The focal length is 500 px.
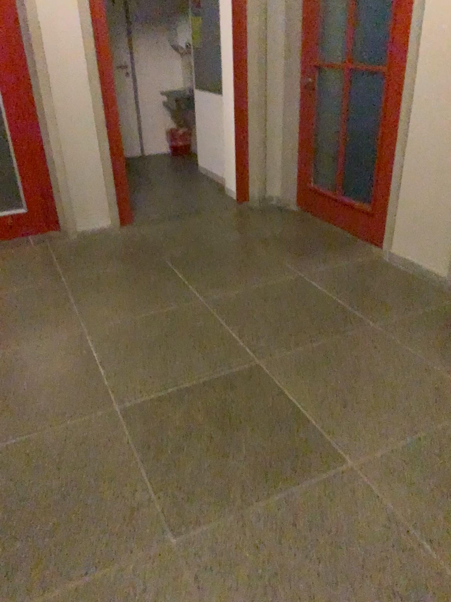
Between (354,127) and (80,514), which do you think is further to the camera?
(354,127)

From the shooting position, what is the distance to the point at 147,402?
211 cm

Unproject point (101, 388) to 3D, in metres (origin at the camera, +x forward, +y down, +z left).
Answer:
(2.20, 0.41, 0.54)

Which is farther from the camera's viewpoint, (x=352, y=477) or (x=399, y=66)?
(x=399, y=66)

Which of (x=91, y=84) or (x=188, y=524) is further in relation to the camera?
(x=91, y=84)

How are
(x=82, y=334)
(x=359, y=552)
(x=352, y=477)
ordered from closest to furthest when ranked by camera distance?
(x=359, y=552) → (x=352, y=477) → (x=82, y=334)

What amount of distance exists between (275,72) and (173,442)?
319 centimetres

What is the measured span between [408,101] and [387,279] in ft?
3.37

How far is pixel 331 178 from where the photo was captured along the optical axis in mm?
3793

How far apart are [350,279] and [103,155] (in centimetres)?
202

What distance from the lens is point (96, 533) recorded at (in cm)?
156

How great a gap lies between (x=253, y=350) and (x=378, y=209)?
148cm

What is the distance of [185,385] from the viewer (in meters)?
2.20

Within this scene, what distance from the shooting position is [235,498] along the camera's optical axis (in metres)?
1.65

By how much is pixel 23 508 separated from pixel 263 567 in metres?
0.81

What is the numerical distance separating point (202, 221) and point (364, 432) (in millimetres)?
2487

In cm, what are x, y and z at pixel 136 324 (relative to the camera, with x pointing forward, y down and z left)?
(265, 16, 47)

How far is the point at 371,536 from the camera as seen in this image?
4.99 ft

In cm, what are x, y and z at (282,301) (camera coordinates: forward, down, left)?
(281, 4, -32)

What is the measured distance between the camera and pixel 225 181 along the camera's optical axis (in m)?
4.51

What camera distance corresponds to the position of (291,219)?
13.2 ft

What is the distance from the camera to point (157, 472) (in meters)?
1.77

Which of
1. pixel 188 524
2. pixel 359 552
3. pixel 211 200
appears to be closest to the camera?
pixel 359 552
